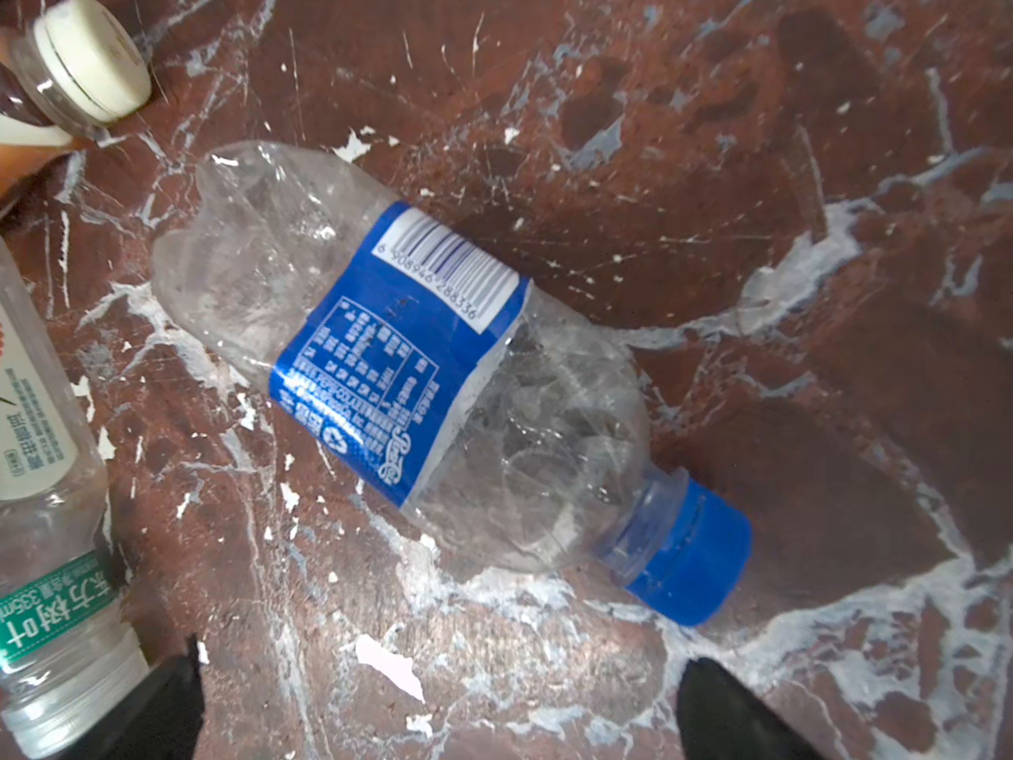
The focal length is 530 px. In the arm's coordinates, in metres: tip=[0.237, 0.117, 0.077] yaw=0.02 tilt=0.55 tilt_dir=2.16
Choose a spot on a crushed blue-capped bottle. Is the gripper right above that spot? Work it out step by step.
Crushed blue-capped bottle: at (415, 361)
Spot straight below the gripper: (499, 554)
Error right in the picture ≈ -0.011 m
Error up in the picture ≈ 0.054 m
Picture right, in the arm's axes = (cos(yaw), sin(yaw)) = (cos(0.02), sin(0.02)) = (1.000, 0.020)
Picture up, in the arm's axes = (-sin(yaw), cos(yaw)) = (-0.020, 1.000)
Move = error right · picture right + error up · picture up = -0.011 · (1.000, 0.020) + 0.054 · (-0.020, 1.000) = (-0.012, 0.054) m
Goal = tip + move = (0.237, 0.117) + (-0.012, 0.054) = (0.225, 0.171) m
Length of the move = √((-0.012)² + 0.054²) = 0.055 m
Lined up (within 0.02 m)? 0.055 ≥ 0.02, so no
